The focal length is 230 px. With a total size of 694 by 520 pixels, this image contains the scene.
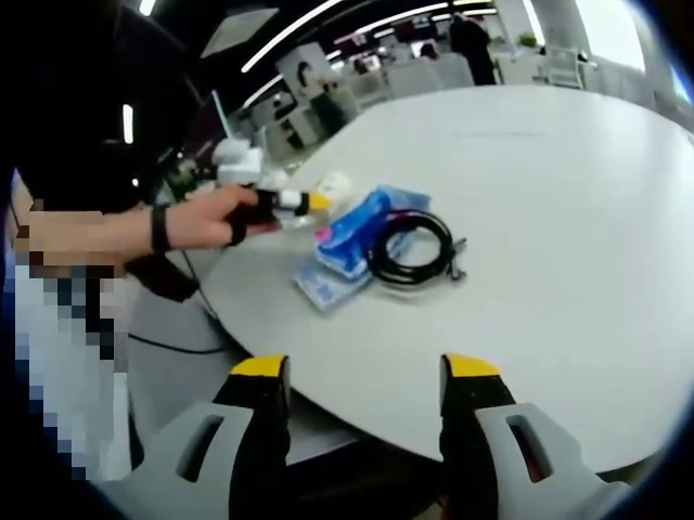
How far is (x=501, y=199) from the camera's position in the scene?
270 mm

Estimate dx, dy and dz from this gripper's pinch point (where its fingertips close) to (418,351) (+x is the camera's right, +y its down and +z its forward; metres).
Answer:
(0.047, 0.036, 0.070)

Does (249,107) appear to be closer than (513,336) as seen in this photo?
No

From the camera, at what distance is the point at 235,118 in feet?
12.850

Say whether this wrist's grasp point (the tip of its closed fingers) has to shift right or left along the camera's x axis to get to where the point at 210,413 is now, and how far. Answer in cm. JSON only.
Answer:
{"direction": "left", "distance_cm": 6.1}

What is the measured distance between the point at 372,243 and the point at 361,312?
8.8 centimetres

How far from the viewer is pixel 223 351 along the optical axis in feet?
1.061

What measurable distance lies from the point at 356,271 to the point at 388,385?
0.462ft

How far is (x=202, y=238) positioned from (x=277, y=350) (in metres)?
0.169

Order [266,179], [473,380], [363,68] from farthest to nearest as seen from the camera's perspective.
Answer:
1. [363,68]
2. [266,179]
3. [473,380]

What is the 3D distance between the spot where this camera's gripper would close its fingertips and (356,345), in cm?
11.1

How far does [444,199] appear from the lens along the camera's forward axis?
0.321 m

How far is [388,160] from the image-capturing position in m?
0.485

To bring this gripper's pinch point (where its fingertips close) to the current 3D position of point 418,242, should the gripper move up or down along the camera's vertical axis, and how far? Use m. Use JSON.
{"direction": "up", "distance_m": 0.071}

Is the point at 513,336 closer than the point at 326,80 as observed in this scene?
Yes

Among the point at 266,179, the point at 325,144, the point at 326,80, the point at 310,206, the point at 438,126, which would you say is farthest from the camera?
the point at 326,80

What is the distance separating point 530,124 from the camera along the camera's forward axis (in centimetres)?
36.5

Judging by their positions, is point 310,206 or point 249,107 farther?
point 249,107

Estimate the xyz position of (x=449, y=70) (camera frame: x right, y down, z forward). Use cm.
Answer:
(44.6, -88.3, 77.2)

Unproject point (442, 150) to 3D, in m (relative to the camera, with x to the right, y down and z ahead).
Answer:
(0.181, -0.219, 0.423)

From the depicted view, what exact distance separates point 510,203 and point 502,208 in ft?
0.057

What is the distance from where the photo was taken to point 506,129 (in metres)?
0.385

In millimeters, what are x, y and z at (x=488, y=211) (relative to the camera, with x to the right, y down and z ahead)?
(177, -57, 268)

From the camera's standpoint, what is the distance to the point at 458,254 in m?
0.249

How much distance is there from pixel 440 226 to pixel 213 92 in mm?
665

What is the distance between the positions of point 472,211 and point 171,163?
196.94 inches

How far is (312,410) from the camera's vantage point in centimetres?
20.6
